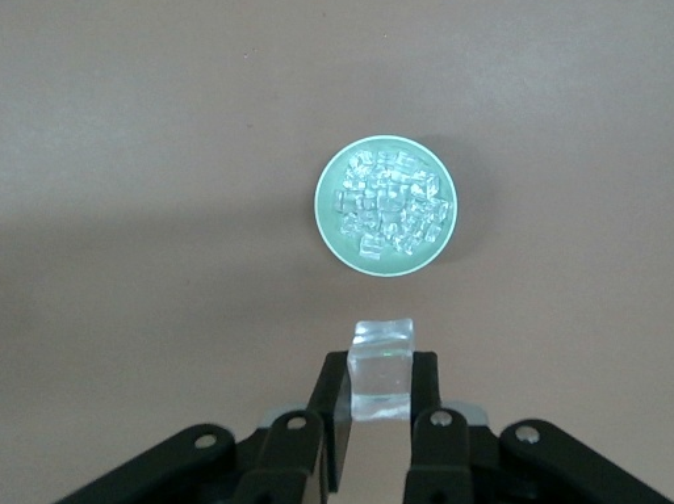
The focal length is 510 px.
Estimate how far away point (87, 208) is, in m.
0.547
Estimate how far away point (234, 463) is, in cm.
11.0
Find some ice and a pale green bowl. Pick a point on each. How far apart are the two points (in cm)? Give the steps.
Ice: at (380, 357), depth ~ 14.5 cm
Pale green bowl: at (394, 264), depth ~ 50.5 cm
Offset across the image ~ 2.4 cm
Depth offset = 50.5 - 14.5 = 36.0 cm
Straight-line distance = sqrt(offset across the image**2 + depth offset**2) = sqrt(2.4**2 + 36.0**2) = 36.1 cm
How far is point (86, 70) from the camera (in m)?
0.527
